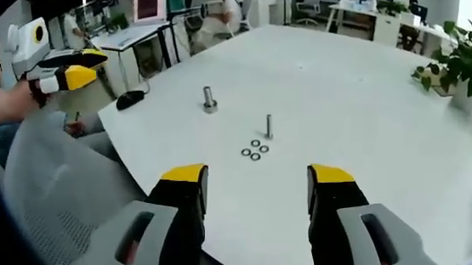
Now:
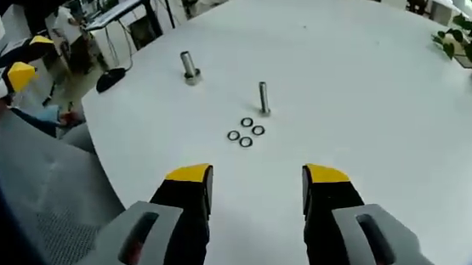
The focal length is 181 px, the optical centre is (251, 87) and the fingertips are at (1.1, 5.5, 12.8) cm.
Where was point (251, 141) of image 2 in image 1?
[259, 156]
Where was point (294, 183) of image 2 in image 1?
[297, 192]
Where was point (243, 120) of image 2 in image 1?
[253, 141]
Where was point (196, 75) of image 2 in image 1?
[214, 105]
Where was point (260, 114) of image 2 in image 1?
[265, 137]
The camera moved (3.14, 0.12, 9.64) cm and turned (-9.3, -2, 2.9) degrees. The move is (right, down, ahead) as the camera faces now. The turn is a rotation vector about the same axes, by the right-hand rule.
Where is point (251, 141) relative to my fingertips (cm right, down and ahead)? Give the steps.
In image 1: (259, 156)
Lens distortion: too large to triangulate
Estimated depth ~ 22.9 cm
Right of the camera ~ 0.0 cm
Down from the camera ~ 7.0 cm
Offset = (right, down, depth) - fingertips = (0.0, 7.0, 22.9) - (1.1, 5.5, 12.8) = (-1.1, 1.5, 10.1) cm
Would the fingertips close on that exact spot? no
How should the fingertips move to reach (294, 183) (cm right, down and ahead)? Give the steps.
In image 1: (297, 192)
Lens distortion: too large to triangulate
Estimated depth ~ 17.8 cm
Right of the camera ~ 4.9 cm
Down from the camera ~ 10.7 cm
Offset = (right, down, depth) - fingertips = (4.9, 10.7, 17.8) - (1.1, 5.5, 12.8) = (3.8, 5.2, 5.0) cm
Would the fingertips close on that exact spot? no
